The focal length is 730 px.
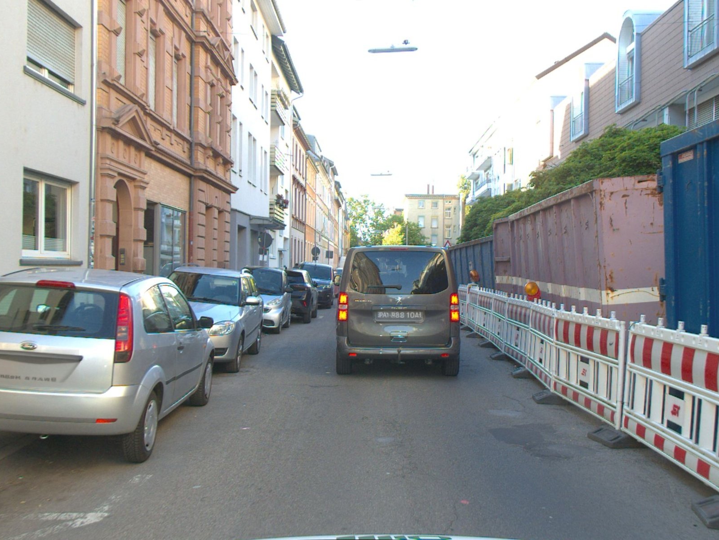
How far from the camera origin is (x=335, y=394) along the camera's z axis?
9.28 metres

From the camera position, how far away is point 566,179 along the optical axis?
19237 millimetres

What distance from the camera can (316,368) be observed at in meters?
11.8

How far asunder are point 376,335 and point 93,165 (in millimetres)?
7148

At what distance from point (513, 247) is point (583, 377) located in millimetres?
7100

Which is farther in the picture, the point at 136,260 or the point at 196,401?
the point at 136,260

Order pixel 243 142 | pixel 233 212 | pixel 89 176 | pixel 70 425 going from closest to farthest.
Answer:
pixel 70 425 → pixel 89 176 → pixel 233 212 → pixel 243 142

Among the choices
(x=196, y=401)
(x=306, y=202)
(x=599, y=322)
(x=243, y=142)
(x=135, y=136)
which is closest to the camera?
(x=599, y=322)

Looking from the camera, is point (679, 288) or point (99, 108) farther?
point (99, 108)

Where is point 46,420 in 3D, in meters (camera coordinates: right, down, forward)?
(-2.30, 1.05, 5.33)

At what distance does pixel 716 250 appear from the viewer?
5379mm

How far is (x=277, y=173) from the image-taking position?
40.7m

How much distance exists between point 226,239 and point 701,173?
2134 cm

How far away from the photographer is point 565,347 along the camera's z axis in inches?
339

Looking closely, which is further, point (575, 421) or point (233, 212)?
point (233, 212)

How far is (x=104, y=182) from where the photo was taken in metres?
14.4

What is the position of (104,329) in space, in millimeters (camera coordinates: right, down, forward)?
(-1938, 429, 5510)

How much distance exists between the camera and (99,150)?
1432 cm

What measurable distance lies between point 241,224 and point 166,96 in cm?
922

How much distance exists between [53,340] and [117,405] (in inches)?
26.1

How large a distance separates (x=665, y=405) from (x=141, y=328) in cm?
436

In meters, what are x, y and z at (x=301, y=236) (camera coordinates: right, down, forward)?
(-4.46, -2.47, 56.18)

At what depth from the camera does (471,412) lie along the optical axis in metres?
8.04
